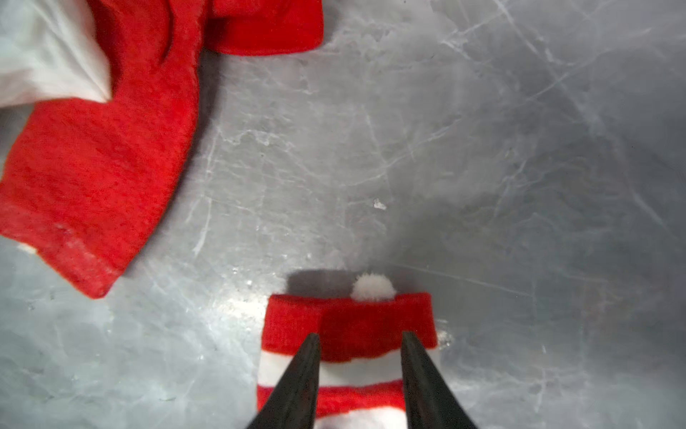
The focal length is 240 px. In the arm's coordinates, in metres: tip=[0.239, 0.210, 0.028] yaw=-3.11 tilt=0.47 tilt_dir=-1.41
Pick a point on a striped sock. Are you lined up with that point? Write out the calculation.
Striped sock: at (349, 315)
Going straight down, the gripper lands at: (356, 337)
Offset right in the image ≈ -0.004 m
Offset up in the image ≈ 0.008 m
Image right, in the arm's axes = (cos(yaw), sin(yaw)) = (cos(-3.11), sin(-3.11)) = (-1.000, -0.032)
Image up, in the arm's axes = (-sin(yaw), cos(yaw)) = (0.032, -1.000)
Move = offset right × image right + offset up × image up = -0.004 × (-1.000, -0.032) + 0.008 × (0.032, -1.000) = (0.004, -0.008) m
New position = tip + move = (0.239, 0.210) + (0.004, -0.008) = (0.243, 0.202) m
Distance to move = √(0.004² + (-0.008)²) = 0.009 m
Lined up (within 0.02 m)? 0.009 < 0.02, so yes
